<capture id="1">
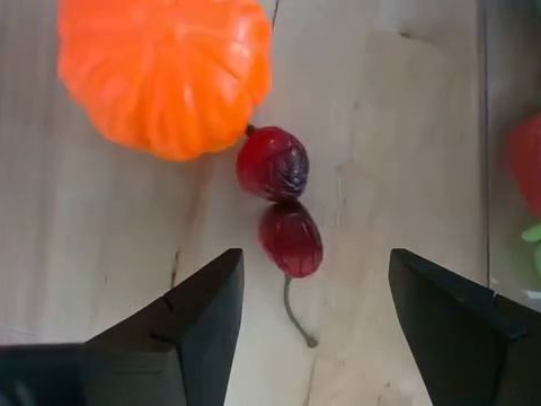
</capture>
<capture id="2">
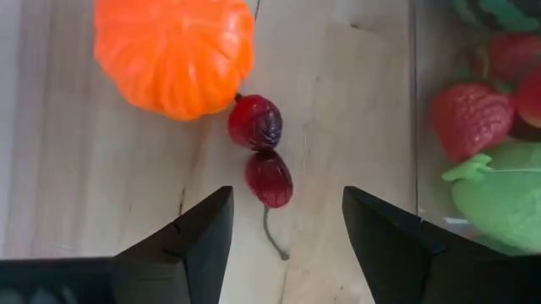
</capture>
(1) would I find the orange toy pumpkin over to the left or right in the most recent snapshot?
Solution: left
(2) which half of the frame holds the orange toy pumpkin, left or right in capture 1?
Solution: left
